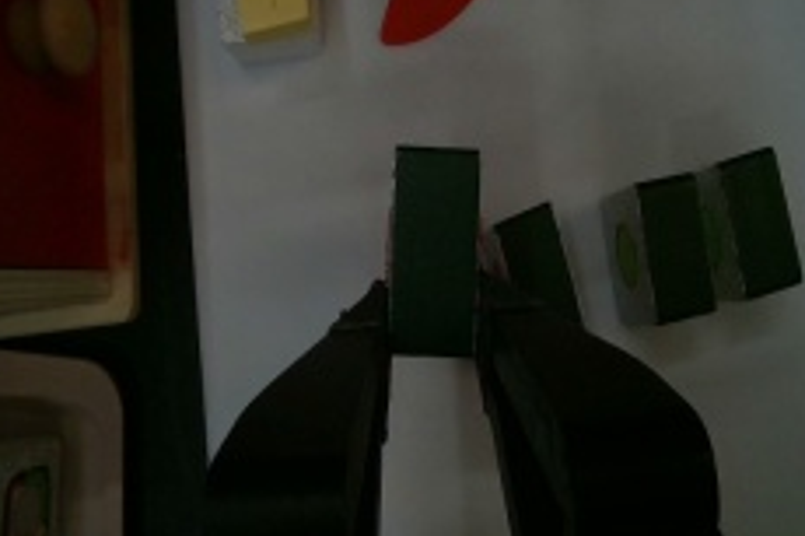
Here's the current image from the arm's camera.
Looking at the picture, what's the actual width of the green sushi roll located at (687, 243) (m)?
0.035 metres
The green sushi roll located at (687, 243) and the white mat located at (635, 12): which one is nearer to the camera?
the green sushi roll
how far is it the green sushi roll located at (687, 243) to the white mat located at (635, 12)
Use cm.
8.0 centimetres
